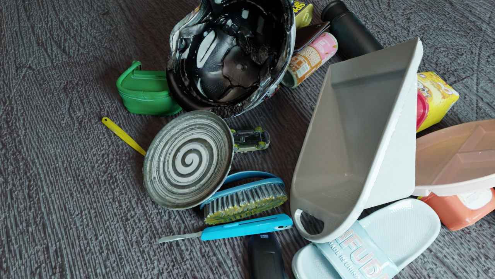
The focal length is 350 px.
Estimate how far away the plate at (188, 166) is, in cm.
60.2
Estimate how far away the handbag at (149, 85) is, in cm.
73.0
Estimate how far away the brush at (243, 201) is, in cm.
58.3
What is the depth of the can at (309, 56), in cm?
76.1
